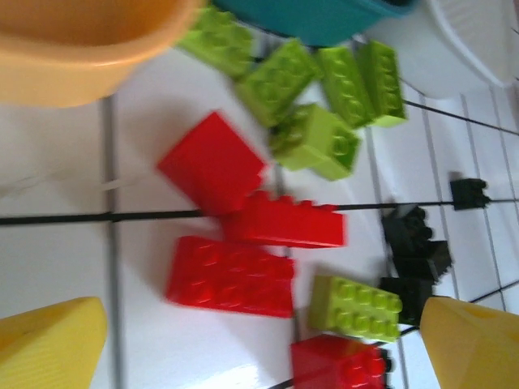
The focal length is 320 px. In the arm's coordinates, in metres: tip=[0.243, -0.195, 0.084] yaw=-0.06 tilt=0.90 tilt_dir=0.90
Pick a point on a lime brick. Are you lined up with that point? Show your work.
Lime brick: pixel (357, 307)
Spot straight below the gripper: (186, 299)
Error right in the image ≈ 0.111 m
Error up in the image ≈ -0.009 m
Image right, in the arm's axes = (cos(yaw), sin(yaw)) = (cos(-0.06), sin(-0.06)) = (0.998, -0.060)
Image up, in the arm's axes = (-sin(yaw), cos(yaw)) = (0.060, 0.998)
Move = error right * image right + error up * image up = 0.111 * (0.998, -0.060) + (-0.009) * (0.060, 0.998) = (0.110, -0.016) m
Goal = tip + move = (0.243, -0.195) + (0.110, -0.016) = (0.353, -0.211) m
Length of the move = sqrt(0.110^2 + (-0.016)^2) = 0.111 m
Lined up (within 0.02 m)? 0.111 >= 0.02, so no
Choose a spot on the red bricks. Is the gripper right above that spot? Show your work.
Red bricks: pixel (231, 275)
Spot straight below the gripper: (186, 299)
Error right in the image ≈ 0.021 m
Error up in the image ≈ 0.010 m
Image right, in the arm's axes = (cos(yaw), sin(yaw)) = (cos(-0.06), sin(-0.06)) = (0.998, -0.060)
Image up, in the arm's axes = (-sin(yaw), cos(yaw)) = (0.060, 0.998)
Move = error right * image right + error up * image up = 0.021 * (0.998, -0.060) + 0.010 * (0.060, 0.998) = (0.022, 0.009) m
Goal = tip + move = (0.243, -0.195) + (0.022, 0.009) = (0.265, -0.186) m
Length of the move = sqrt(0.022^2 + 0.009^2) = 0.024 m
Lined up (within 0.02 m)? 0.024 >= 0.02, so no
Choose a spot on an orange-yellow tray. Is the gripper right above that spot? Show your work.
Orange-yellow tray: pixel (73, 49)
Spot straight below the gripper: (186, 299)
Error right in the image ≈ -0.056 m
Error up in the image ≈ 0.071 m
Image right, in the arm's axes = (cos(yaw), sin(yaw)) = (cos(-0.06), sin(-0.06)) = (0.998, -0.060)
Image up, in the arm's axes = (-sin(yaw), cos(yaw)) = (0.060, 0.998)
Move = error right * image right + error up * image up = -0.056 * (0.998, -0.060) + 0.071 * (0.060, 0.998) = (-0.052, 0.074) m
Goal = tip + move = (0.243, -0.195) + (-0.052, 0.074) = (0.191, -0.121) m
Length of the move = sqrt((-0.052)^2 + 0.074^2) = 0.090 m
Lined up (within 0.02 m)? 0.090 >= 0.02, so no
